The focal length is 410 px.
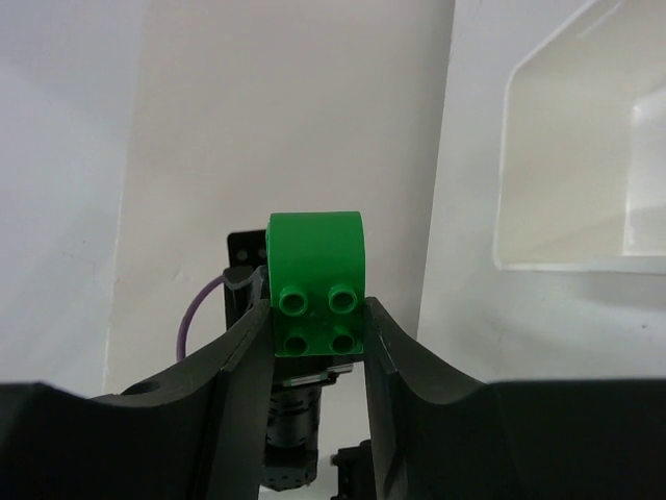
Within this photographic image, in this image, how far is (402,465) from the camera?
0.068m

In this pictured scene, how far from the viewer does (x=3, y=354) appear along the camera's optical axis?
0.730 m

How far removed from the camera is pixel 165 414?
0.170 ft

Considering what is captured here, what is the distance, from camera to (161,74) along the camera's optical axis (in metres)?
0.729

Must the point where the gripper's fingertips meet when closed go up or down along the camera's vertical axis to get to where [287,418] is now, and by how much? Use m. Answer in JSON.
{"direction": "down", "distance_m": 0.110}

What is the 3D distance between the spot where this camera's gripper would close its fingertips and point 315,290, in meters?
0.018

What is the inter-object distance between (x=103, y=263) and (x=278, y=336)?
0.724 meters

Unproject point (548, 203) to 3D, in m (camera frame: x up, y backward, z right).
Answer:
(0.034, -0.284, 0.149)

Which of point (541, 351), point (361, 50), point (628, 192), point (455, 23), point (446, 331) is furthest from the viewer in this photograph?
point (361, 50)

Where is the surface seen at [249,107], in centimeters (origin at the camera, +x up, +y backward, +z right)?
(26.4, -74.7, -15.6)

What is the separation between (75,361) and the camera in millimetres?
742

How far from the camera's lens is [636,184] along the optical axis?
0.278 m

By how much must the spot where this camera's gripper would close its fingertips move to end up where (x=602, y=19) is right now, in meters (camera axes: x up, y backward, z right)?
(0.144, -0.069, 0.148)

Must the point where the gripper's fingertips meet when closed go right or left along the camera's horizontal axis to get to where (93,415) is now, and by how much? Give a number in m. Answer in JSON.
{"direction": "left", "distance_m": 0.020}

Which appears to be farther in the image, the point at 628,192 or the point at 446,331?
the point at 446,331

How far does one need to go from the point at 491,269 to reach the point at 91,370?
0.711 m

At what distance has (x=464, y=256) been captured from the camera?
0.559 meters

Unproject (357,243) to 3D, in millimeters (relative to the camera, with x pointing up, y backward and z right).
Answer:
(3, -133, 7)

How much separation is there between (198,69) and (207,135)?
120mm

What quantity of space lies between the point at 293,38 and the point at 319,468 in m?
0.701

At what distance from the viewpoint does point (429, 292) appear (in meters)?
0.695

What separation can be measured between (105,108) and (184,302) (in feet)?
1.225

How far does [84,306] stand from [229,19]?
58.2 cm

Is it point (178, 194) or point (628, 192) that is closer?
point (628, 192)

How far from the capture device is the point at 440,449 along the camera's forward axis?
5.2cm

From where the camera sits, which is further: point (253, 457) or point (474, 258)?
point (474, 258)

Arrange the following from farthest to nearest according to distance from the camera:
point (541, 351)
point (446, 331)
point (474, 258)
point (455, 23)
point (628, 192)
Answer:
point (455, 23) > point (446, 331) > point (474, 258) > point (541, 351) > point (628, 192)
